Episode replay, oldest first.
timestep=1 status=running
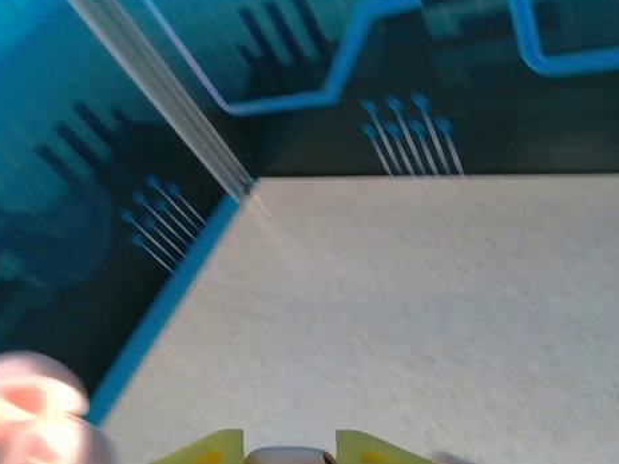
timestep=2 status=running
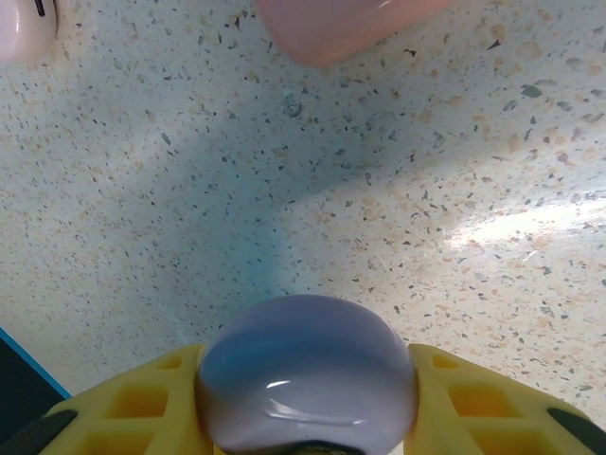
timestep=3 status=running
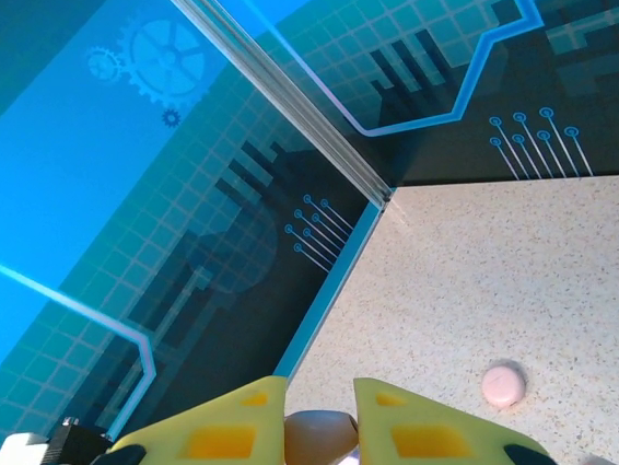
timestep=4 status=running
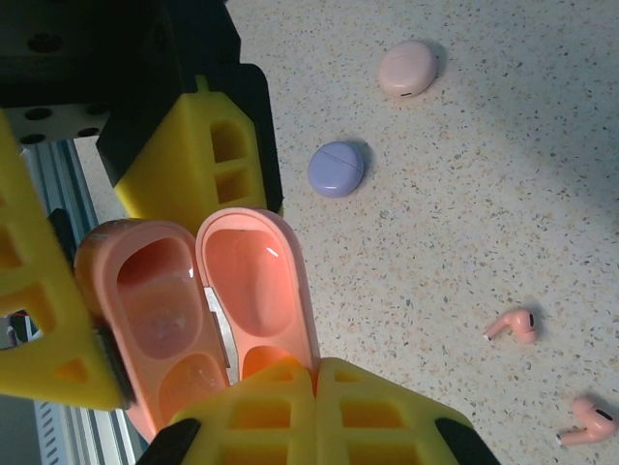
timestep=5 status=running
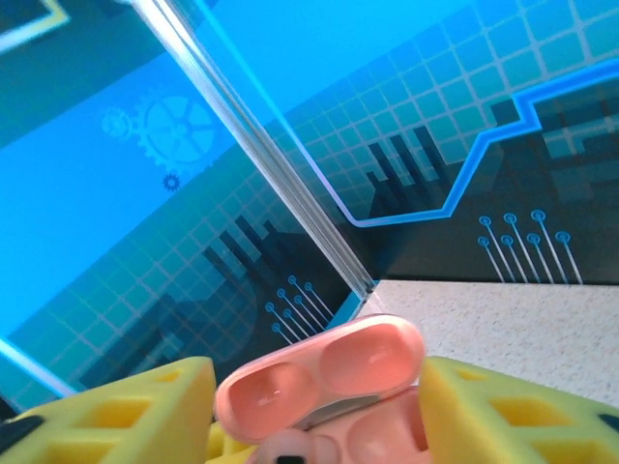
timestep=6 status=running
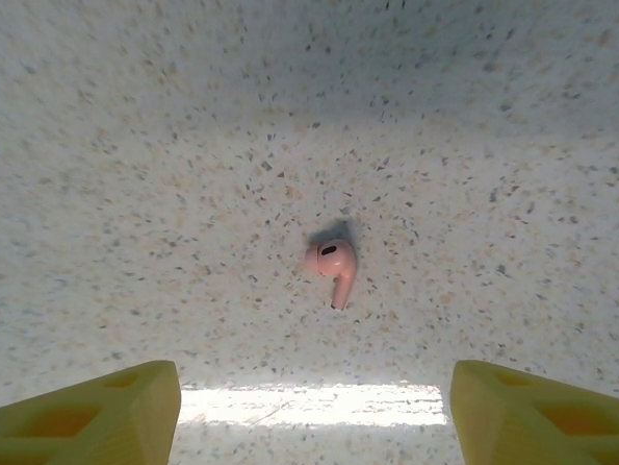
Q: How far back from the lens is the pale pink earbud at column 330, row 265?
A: 17.1 cm.
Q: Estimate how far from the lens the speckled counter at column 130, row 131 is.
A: 18.7 cm.
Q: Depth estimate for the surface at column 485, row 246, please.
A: 17.5 cm.
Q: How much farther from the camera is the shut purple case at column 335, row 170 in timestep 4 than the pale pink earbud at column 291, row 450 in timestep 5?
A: 21.7 cm.
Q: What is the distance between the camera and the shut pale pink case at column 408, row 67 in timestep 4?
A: 31.0 cm.
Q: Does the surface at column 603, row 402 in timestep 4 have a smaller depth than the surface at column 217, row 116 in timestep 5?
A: Yes.
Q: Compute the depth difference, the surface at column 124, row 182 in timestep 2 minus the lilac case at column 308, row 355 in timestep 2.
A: 12.2 cm.
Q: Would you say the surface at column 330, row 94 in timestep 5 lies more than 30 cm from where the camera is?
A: Yes.
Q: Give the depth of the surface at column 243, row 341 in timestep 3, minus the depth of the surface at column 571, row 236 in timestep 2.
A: 68.9 cm.
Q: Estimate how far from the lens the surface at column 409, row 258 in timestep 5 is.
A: 72.9 cm.
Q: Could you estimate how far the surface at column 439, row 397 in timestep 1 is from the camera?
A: 52.9 cm.
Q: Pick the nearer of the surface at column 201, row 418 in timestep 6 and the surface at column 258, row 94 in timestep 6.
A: The surface at column 258, row 94 in timestep 6.
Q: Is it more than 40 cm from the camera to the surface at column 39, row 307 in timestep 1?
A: Yes.
